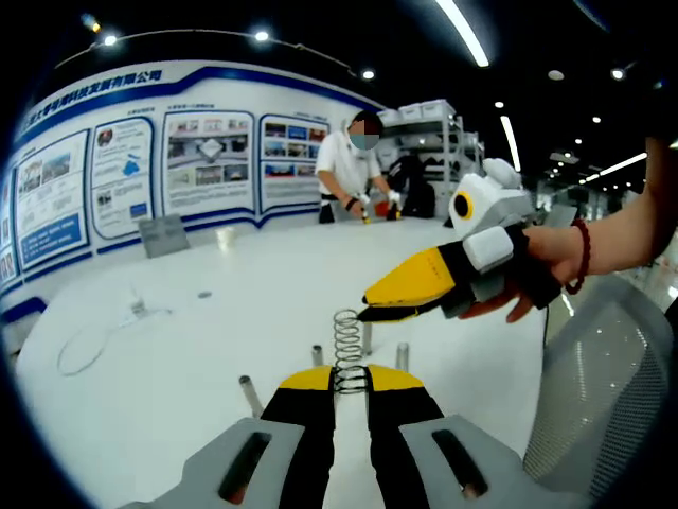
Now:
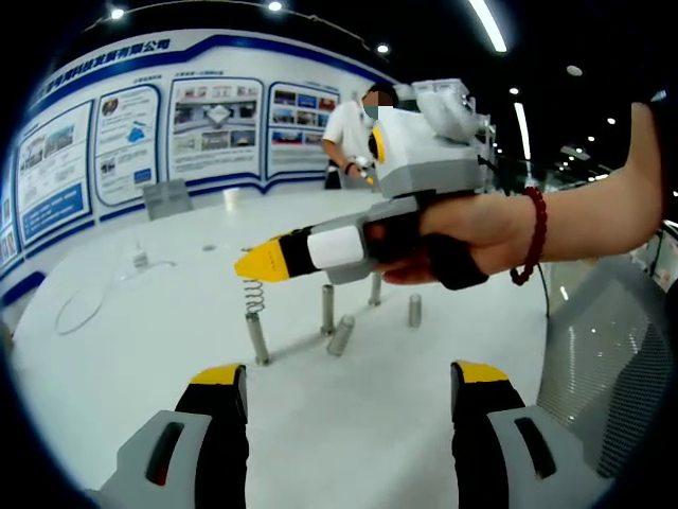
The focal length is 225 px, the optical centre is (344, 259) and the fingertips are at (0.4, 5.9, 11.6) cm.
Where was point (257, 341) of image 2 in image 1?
[253, 403]
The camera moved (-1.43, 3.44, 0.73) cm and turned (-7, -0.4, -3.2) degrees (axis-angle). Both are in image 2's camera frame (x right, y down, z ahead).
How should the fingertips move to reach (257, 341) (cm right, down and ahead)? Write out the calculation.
In image 1: (253, 403)
Lens distortion: too large to triangulate
Estimated depth ~ 17.6 cm
Right of the camera ~ -7.6 cm
Down from the camera ~ 7.1 cm
From the fingertips = (right, down, depth) - fingertips = (-7.6, 7.1, 17.6) - (0.4, 5.9, 11.6) = (-8.0, 1.2, 6.0) cm
If I closed now, would that point be between the fingertips? no
